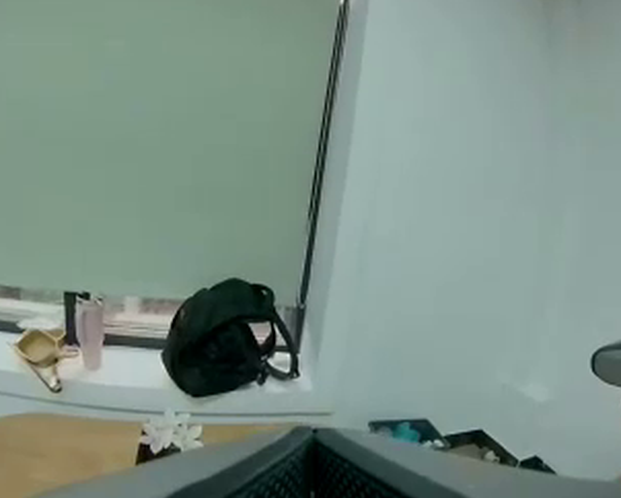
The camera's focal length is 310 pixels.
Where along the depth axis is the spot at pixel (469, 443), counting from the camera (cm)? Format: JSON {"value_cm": 129.2}
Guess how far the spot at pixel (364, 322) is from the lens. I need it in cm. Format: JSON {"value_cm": 105.3}
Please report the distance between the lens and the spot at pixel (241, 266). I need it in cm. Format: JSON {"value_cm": 115.2}
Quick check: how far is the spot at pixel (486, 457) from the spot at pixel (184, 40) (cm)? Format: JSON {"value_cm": 219.9}
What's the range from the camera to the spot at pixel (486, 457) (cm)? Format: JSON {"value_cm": 118.0}
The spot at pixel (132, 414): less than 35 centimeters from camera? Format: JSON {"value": false}
